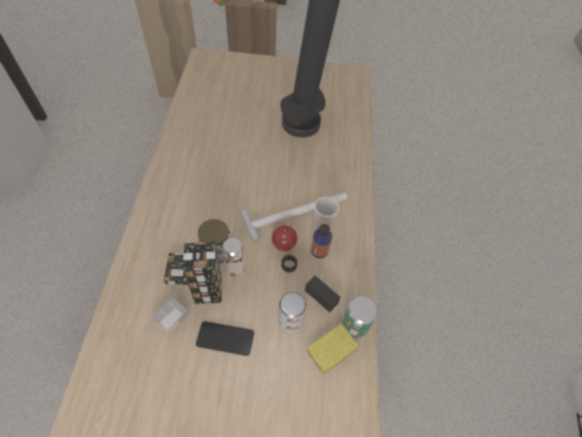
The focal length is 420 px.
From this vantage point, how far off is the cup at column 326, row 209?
127.7 centimeters
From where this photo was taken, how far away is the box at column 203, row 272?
97.9 centimeters
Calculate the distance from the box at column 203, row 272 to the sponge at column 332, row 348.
37.6 centimeters
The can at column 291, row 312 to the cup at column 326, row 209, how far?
38.6 centimeters
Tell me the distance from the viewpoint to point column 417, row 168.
257.7 centimeters
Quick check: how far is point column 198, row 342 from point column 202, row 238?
26.8 centimeters
